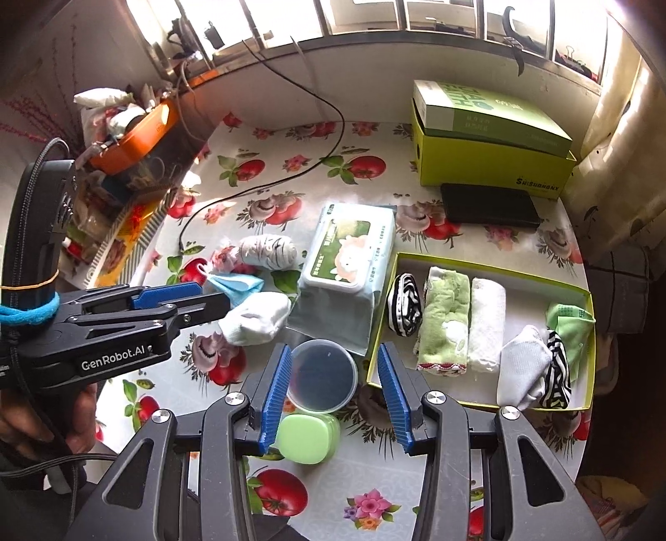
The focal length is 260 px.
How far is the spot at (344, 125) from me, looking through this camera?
489 millimetres.
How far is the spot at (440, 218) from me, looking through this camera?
342 millimetres.
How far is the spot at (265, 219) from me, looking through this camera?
408 millimetres.
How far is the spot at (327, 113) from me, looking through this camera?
476 millimetres.
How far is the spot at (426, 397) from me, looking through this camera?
78 millimetres.
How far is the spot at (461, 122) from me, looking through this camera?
258 millimetres.
